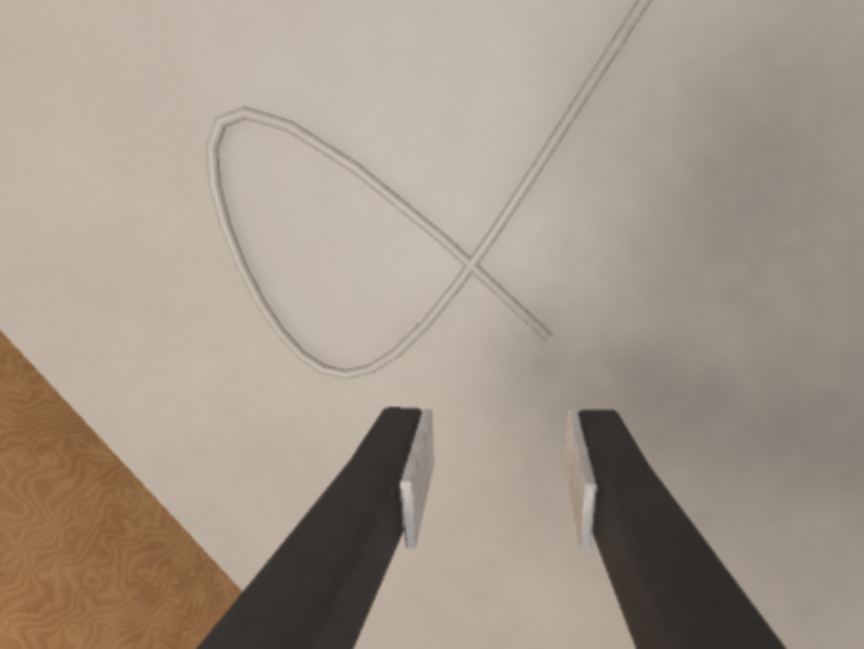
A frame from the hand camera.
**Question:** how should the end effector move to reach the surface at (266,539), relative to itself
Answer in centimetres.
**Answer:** 11.8 centimeters to the left, 12.3 centimeters down and 11.3 centimeters forward from the fingertips.

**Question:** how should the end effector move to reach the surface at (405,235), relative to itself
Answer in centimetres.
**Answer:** 4.0 centimeters to the left, 2.4 centimeters up and 12.0 centimeters forward from the fingertips.

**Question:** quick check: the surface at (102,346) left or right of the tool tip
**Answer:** Looks like left.

